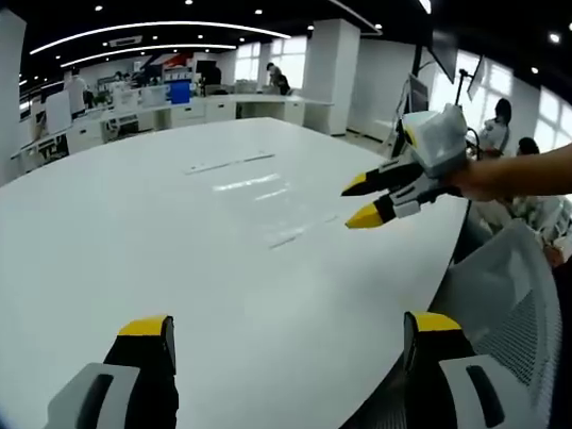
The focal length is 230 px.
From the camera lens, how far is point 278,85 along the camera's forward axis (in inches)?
168.29

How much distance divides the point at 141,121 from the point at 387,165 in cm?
447.2

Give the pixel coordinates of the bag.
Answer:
(284,237)

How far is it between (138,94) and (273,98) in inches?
80.51

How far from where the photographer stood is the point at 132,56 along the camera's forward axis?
4374mm

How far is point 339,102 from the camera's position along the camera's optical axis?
4.447 metres

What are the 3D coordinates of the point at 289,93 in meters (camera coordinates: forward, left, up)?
(4.462, -0.083, 2.665)

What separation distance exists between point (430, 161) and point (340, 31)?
202.60 inches

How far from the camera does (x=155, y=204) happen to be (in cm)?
40.8

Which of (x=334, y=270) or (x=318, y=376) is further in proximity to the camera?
(x=334, y=270)

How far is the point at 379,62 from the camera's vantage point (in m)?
4.043

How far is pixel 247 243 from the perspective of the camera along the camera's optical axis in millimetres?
348

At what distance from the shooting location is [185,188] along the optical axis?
0.473 meters

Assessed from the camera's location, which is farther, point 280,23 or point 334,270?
point 280,23

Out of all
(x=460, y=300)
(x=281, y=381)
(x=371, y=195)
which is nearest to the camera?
(x=281, y=381)

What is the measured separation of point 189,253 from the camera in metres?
0.311

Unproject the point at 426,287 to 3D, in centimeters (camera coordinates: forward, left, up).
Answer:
(29.2, -22.3, -11.6)

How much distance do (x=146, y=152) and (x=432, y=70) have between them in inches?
202.89
